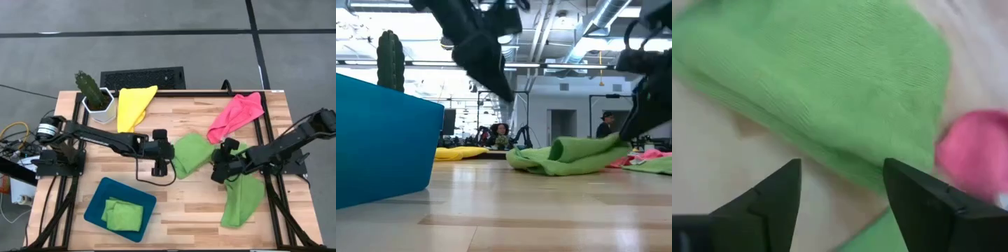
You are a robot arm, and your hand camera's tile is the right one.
Where does the pink towel @ (x=992, y=158) sit laterally compared with the fingertips?
right: 12.0 cm
Approach-axis distance from fingertips to the pink towel @ (x=992, y=158), please.
5.7 cm
